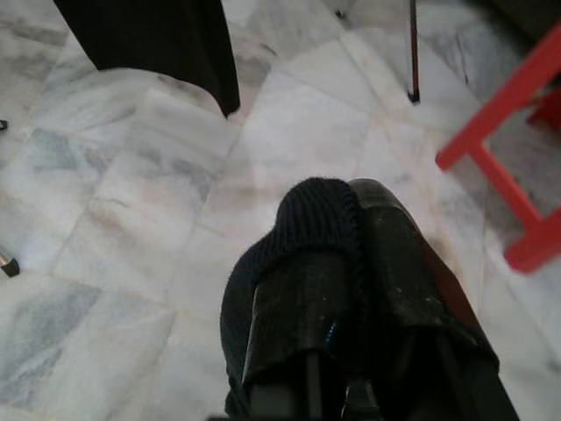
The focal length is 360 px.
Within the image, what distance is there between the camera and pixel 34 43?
3.729ft

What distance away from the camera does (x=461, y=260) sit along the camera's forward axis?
80.0 centimetres

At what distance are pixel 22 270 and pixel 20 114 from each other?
18.82 inches

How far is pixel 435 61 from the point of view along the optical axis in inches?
41.00

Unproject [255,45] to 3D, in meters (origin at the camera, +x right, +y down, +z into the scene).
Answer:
(-0.076, -0.498, 1.100)

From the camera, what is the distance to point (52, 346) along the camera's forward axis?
2.404ft

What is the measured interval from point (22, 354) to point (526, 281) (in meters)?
1.094

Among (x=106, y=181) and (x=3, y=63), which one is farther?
(x=3, y=63)

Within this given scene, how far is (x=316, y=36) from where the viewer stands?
1.107 metres

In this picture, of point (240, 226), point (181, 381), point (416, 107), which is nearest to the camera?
point (181, 381)

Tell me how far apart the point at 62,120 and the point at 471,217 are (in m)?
1.110

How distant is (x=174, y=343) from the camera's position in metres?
0.727

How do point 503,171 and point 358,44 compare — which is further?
point 358,44

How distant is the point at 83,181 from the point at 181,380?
54.6 cm

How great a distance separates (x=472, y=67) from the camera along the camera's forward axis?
102.6cm

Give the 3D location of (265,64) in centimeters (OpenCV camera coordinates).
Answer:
(-4.4, -42.1, 105.8)

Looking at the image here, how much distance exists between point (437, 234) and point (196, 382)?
0.618m

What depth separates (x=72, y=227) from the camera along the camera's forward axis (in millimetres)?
845

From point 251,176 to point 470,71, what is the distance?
0.713m

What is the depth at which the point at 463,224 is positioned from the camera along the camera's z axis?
2.732 feet

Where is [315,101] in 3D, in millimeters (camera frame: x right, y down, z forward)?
(98, -289, 986)

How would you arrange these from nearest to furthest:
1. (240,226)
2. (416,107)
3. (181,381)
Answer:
(181,381)
(240,226)
(416,107)
